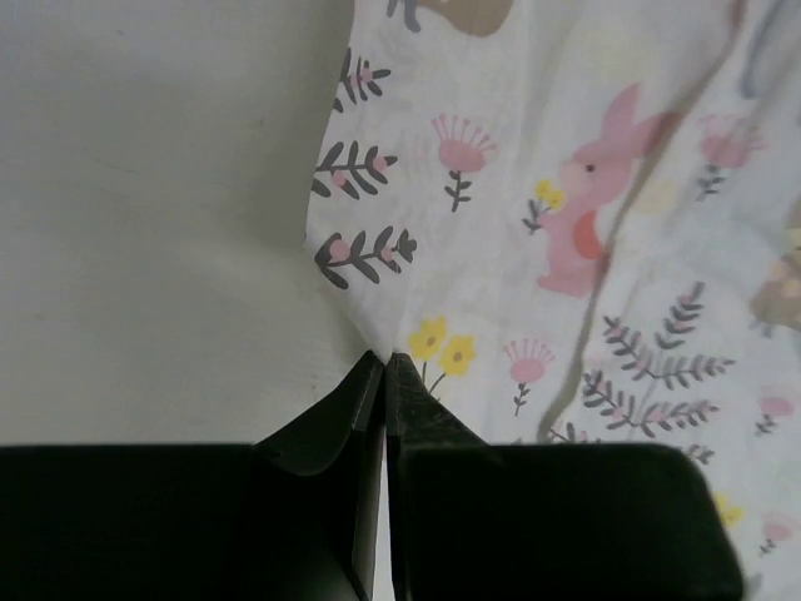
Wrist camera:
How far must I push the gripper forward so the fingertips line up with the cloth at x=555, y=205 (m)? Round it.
Approx. 0.06 meters.
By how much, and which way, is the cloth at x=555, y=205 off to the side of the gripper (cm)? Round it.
About 6 centimeters right, I think.
